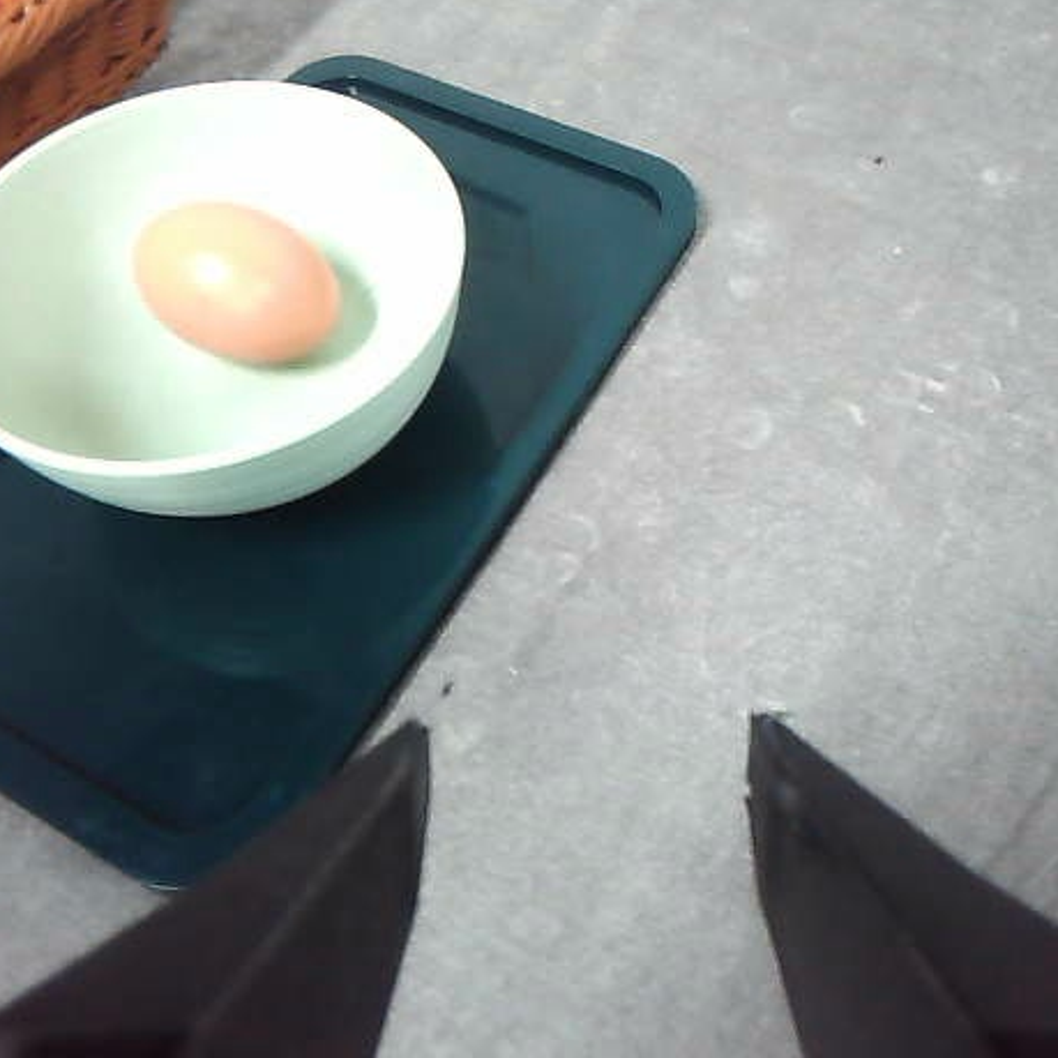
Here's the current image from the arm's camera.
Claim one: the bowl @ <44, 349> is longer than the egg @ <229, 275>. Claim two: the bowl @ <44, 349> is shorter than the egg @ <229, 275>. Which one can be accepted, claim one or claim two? claim one
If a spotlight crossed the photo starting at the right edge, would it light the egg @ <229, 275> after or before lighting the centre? after
